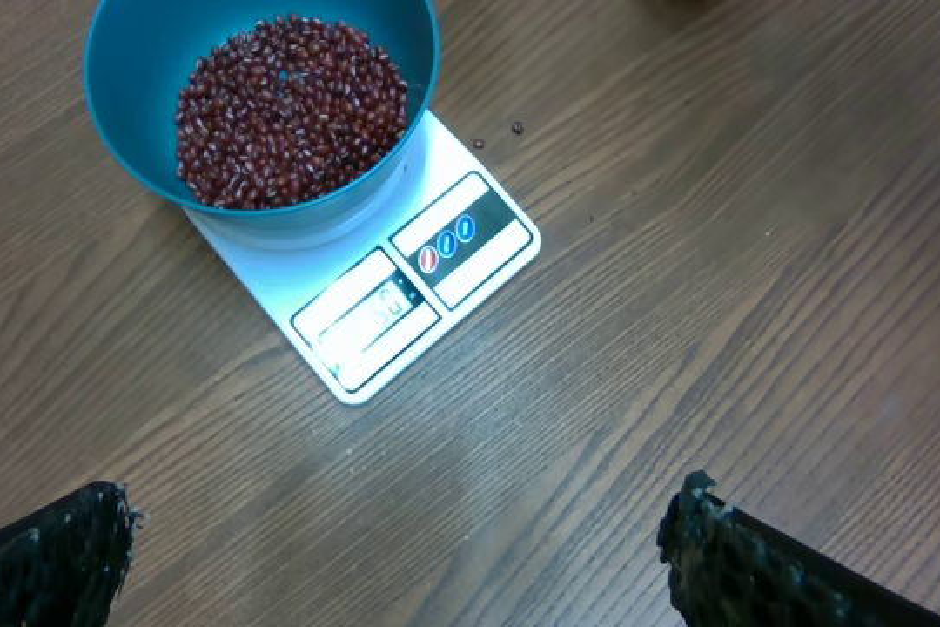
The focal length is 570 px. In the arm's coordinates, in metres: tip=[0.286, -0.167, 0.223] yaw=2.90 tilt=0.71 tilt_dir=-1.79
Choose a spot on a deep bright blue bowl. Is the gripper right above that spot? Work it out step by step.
Deep bright blue bowl: at (152, 35)
Going straight down, the gripper lands at: (408, 476)
Offset right in the picture: about -0.138 m
Offset up in the picture: about 0.227 m
Picture right, in the arm's axes = (cos(yaw), sin(yaw)) = (cos(2.90), sin(2.90)) = (-0.971, 0.239)
Picture up, in the arm's axes = (-sin(yaw), cos(yaw)) = (-0.239, -0.971)
Move = offset right * picture right + offset up * picture up = -0.138 * (-0.971, 0.239) + 0.227 * (-0.239, -0.971) = (0.080, -0.253) m
New position = tip + move = (0.286, -0.167) + (0.080, -0.253) = (0.366, -0.420) m
Distance to move = sqrt(0.080^2 + (-0.253)^2) = 0.265 m
Lined up (within 0.02 m)? 0.265 >= 0.02, so no
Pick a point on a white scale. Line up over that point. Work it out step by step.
White scale: at (369, 281)
Going straight down, the gripper lands at: (408, 476)
Offset right in the picture: about -0.023 m
Offset up in the picture: about 0.109 m
Picture right, in the arm's axes = (cos(yaw), sin(yaw)) = (cos(2.90), sin(2.90)) = (-0.971, 0.239)
Picture up, in the arm's axes = (-sin(yaw), cos(yaw)) = (-0.239, -0.971)
Move = offset right * picture right + offset up * picture up = -0.023 * (-0.971, 0.239) + 0.109 * (-0.239, -0.971) = (-0.004, -0.111) m
New position = tip + move = (0.286, -0.167) + (-0.004, -0.111) = (0.282, -0.278) m
Distance to move = sqrt((-0.004)^2 + (-0.111)^2) = 0.111 m
Lined up before the move (within 0.02 m)? 0.111 >= 0.02, so no
